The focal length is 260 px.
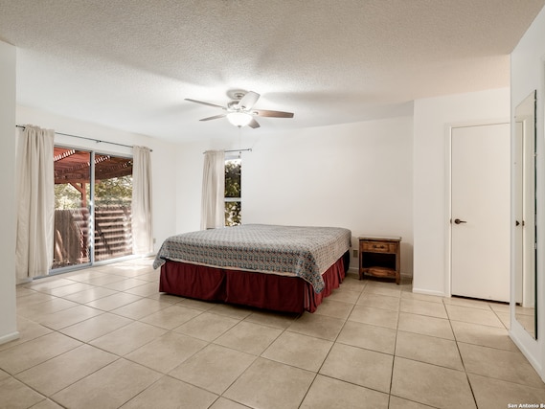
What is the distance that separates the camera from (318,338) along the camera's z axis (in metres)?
2.18

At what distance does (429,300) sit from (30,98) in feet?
17.9

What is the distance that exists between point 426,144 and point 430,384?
8.58 feet

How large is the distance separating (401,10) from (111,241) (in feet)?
18.3

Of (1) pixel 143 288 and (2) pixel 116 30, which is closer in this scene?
(2) pixel 116 30

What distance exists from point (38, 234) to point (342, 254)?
4.35m

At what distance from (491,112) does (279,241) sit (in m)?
2.81

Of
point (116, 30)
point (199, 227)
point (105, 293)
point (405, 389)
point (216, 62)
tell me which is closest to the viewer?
point (405, 389)

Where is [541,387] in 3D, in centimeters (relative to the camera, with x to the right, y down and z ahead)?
(165, 112, 152)

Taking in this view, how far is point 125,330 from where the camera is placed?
2387mm

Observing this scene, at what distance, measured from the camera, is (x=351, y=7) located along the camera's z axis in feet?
5.54

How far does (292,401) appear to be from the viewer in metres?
1.49

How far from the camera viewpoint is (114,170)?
5.14 m

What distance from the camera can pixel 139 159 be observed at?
5225 millimetres

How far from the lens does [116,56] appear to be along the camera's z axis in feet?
7.75

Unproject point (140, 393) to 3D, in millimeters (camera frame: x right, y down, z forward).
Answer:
(-784, 1124, 1595)

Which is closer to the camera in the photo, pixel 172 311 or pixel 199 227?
pixel 172 311

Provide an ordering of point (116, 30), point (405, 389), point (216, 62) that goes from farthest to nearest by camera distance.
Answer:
point (216, 62), point (116, 30), point (405, 389)

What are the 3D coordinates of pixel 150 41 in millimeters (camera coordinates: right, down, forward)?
(-961, -1295, 2121)

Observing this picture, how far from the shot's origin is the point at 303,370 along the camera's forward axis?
69.7 inches

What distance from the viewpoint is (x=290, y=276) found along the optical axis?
8.43 feet

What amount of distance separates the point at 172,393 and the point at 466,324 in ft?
8.34

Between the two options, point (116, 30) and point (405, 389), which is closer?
point (405, 389)
